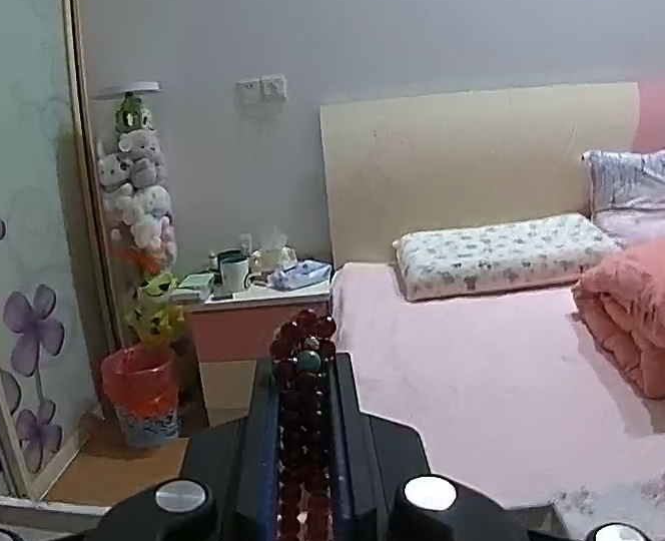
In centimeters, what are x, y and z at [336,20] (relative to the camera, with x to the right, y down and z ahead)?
(1.8, -88.2, 207.0)

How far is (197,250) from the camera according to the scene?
225.2 centimetres

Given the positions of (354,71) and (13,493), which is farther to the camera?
(354,71)

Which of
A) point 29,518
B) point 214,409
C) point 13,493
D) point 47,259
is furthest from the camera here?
point 214,409

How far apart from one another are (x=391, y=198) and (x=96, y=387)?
1266 millimetres

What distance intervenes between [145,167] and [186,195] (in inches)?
9.70

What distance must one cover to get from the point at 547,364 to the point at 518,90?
1163 mm

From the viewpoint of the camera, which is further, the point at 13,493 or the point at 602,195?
the point at 602,195

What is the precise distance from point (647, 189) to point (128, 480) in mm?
1946

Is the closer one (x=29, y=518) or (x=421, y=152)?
(x=29, y=518)

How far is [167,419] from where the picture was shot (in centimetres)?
193.1

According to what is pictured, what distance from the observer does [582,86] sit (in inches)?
79.96

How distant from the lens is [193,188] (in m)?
2.208

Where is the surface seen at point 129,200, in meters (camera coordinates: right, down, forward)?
(-0.683, -0.229, 2.001)

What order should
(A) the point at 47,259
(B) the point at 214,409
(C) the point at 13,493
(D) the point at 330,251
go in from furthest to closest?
(D) the point at 330,251 → (B) the point at 214,409 → (A) the point at 47,259 → (C) the point at 13,493

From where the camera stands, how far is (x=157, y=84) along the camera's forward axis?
201.2cm

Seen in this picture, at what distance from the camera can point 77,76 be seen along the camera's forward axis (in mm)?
2103

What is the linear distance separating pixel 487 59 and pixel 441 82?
19.3 cm

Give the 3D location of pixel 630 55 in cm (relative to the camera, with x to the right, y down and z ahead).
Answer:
(113.9, -78.7, 204.6)

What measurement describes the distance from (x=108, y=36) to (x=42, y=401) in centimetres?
134.0

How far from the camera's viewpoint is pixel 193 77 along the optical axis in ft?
6.974

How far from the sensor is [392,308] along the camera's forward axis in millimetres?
1698

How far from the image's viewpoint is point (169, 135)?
2170 mm
